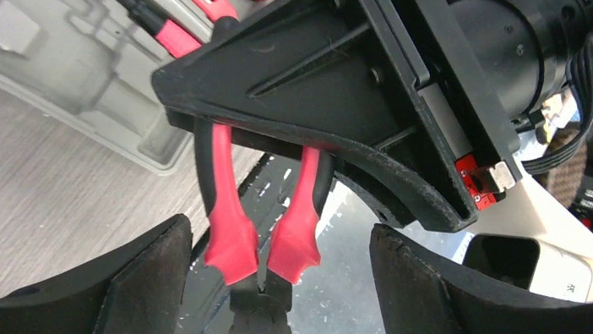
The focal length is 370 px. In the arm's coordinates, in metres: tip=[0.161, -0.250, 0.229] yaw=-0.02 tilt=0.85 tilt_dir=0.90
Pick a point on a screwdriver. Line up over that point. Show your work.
Screwdriver: at (178, 42)
Going straight down, the gripper lands at: (279, 223)
Offset right in the image: about 0.029 m (as if seen from straight overhead; perspective puts the point's pixel left of the landing spot)
Offset up in the image: about 0.092 m
Image right, in the arm's axes = (cos(yaw), sin(yaw)) = (cos(-0.02), sin(-0.02)) = (1.000, -0.020)
Image up, in the arm's axes = (-sin(yaw), cos(yaw)) = (0.020, 1.000)
Move = offset right * image right + offset up * image up = 0.029 * (1.000, -0.020) + 0.092 * (0.020, 1.000) = (0.031, 0.091) m
Goal = tip + move = (0.161, -0.250) + (0.031, 0.091) = (0.192, -0.159) m
Length of the move = sqrt(0.031^2 + 0.091^2) = 0.096 m
Already lined up (within 0.02 m)? 0.096 >= 0.02, so no
